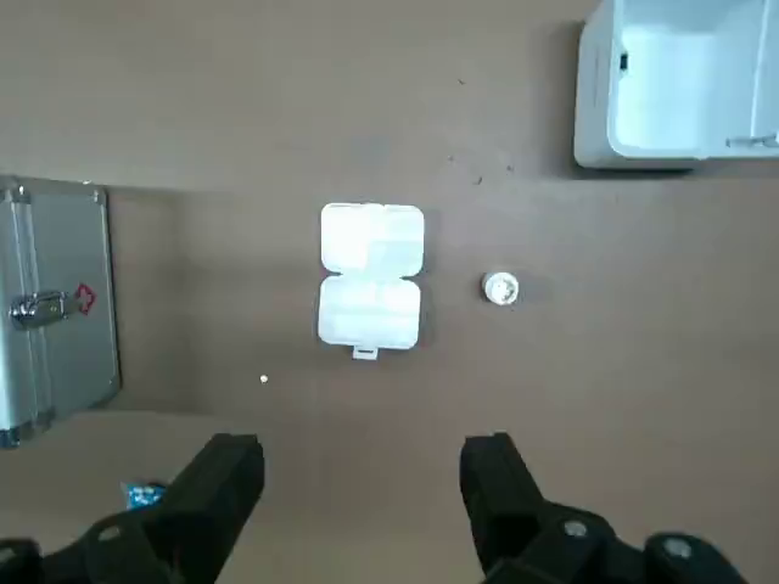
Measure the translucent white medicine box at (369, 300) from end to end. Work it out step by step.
Actual size ≈ 16.5 cm
Edge pixels: (368, 359), (373, 204)
Size in the image = √((373 - 368)² + (359 - 204)²) = 155 px
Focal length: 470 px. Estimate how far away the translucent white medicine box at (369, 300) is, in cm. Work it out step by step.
Depth = focal length · actual size / size in the image = 470 · 16.5 / 155 = 50.0 cm
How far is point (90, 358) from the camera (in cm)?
51.6
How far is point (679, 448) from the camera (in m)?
0.53
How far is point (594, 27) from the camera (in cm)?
41.5
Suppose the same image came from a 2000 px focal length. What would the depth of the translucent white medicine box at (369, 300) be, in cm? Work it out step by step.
Depth = focal length · actual size / size in the image = 2000 · 16.5 / 155 = 212.9 cm
